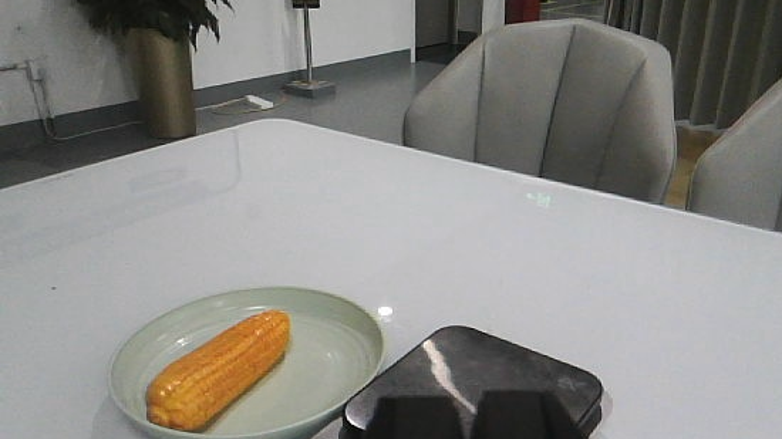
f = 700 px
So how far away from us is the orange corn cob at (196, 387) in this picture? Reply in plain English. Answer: The depth is 0.462m.
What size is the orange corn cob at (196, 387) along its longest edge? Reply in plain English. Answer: I'd say 0.129m.
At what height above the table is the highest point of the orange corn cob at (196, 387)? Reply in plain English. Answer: It reaches 0.046m.
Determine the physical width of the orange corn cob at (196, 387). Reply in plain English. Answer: 0.043m
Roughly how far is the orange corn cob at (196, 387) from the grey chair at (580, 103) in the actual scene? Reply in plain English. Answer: roughly 0.910m
